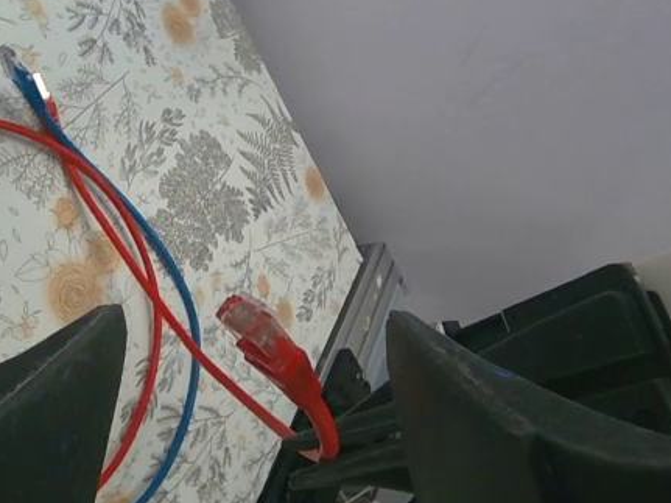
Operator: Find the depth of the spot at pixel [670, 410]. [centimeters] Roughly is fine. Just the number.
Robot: 19
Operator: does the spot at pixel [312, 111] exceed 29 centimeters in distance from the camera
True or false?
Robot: True
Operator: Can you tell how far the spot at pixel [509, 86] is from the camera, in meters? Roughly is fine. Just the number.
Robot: 0.65
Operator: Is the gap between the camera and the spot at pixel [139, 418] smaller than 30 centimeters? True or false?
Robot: False
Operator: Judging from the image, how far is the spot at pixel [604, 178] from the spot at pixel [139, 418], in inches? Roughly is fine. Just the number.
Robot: 21
